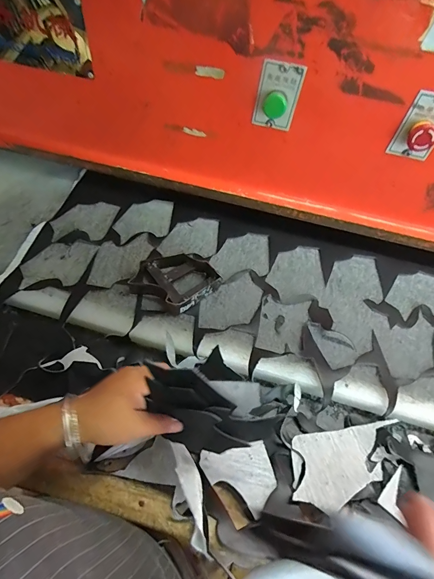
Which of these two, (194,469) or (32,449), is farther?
(194,469)

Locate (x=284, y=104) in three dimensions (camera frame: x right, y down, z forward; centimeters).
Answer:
(9.8, -27.0, 50.4)

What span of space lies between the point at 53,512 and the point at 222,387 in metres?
0.173

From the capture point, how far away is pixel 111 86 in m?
0.609

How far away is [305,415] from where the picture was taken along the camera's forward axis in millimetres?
516

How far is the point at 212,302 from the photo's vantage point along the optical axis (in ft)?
1.889

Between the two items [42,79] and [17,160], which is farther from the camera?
[17,160]

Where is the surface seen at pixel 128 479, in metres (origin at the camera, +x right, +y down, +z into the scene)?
(-0.114, 0.244, 0.412)

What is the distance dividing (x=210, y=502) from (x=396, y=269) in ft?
1.768

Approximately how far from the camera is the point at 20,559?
0.182 m

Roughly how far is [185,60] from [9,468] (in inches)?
30.04

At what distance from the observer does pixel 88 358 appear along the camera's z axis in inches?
19.04

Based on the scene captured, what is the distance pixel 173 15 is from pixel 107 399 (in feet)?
1.658

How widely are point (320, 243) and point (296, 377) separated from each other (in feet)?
0.970

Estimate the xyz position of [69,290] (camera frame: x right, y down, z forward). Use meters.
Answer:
(-0.248, 0.002, 0.547)

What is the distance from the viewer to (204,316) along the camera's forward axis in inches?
21.95

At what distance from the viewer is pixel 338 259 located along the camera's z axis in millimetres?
666

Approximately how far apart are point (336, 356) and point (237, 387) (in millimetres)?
270

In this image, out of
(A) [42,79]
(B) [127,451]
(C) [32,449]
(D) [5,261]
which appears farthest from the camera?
(D) [5,261]

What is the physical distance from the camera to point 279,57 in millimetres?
469

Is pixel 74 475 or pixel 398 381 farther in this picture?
pixel 398 381

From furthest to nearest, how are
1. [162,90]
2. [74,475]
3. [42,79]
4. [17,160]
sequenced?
[162,90] > [17,160] > [42,79] > [74,475]

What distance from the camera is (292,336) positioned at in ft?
1.827
